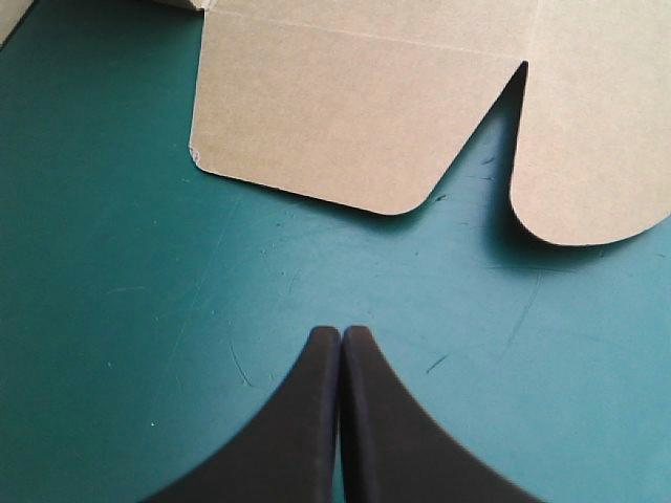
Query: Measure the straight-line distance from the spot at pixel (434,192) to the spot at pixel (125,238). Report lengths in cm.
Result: 14.9 centimetres
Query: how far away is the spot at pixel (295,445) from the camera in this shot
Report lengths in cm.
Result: 7.2 centimetres
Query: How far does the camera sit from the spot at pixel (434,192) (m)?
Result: 0.253 metres
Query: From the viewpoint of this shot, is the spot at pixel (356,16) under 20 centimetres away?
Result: No
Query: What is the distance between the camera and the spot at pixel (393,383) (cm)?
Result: 9.2 centimetres
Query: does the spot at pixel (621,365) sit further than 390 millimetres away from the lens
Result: No
